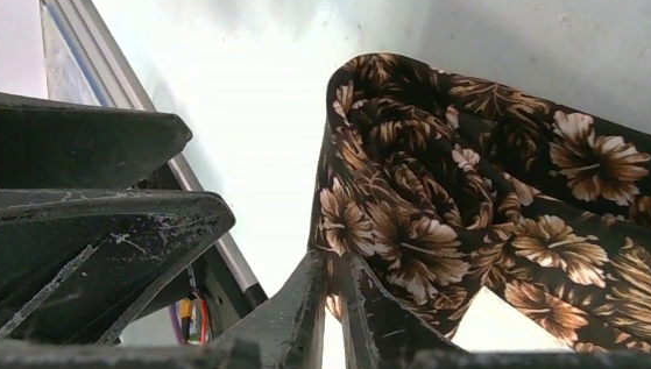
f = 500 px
Camera-to-point at (553, 156) range?
1. 6 centimetres 2. 1 centimetre 3. 3 centimetres 4. 13 centimetres
Answer: 4.
Can you tell if the point at (35, 116) is more than 32 centimetres away from the camera?
1. Yes 2. No
Answer: 2.
What's the spatial distance between the point at (454, 179) and the point at (368, 64)?
Answer: 4 centimetres
How far is the point at (155, 206) from me, looking through this camera?
1. 14 centimetres 2. 7 centimetres
Answer: 1.
What's the range from the camera to the point at (521, 162)?
1. 8 centimetres 2. 14 centimetres
Answer: 2.
Depth of the point at (454, 179) from the viewer?
1. 4 centimetres 2. 14 centimetres 3. 7 centimetres 4. 2 centimetres
Answer: 2.
